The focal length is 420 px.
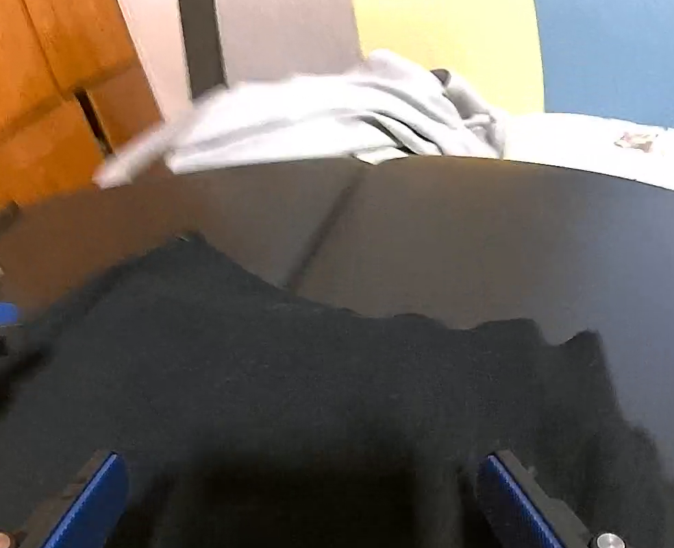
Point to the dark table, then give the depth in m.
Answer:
[541, 230], 0.288 m

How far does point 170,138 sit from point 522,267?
0.799 meters

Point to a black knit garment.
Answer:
(316,367)

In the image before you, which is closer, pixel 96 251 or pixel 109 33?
pixel 96 251

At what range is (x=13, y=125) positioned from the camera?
0.823 m

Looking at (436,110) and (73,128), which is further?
(73,128)

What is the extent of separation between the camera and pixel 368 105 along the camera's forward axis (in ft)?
2.298

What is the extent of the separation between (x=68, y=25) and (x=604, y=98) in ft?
4.664

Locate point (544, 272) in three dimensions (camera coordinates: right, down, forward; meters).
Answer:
(0.139, -0.004, 0.254)

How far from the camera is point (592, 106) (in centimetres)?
72.6

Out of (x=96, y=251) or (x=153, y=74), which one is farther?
(x=153, y=74)

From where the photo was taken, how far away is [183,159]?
2.519 feet

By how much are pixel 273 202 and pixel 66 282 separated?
23.6cm

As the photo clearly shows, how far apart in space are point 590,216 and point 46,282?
1.767ft

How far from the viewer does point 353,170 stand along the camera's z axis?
1.383ft

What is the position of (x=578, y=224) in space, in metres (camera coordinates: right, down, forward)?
(0.189, -0.042, 0.286)

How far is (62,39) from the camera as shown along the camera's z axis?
89.3cm

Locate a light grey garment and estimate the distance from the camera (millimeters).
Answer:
(337, 120), 705 millimeters

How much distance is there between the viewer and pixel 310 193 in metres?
0.397

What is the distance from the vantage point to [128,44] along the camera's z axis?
1.118m
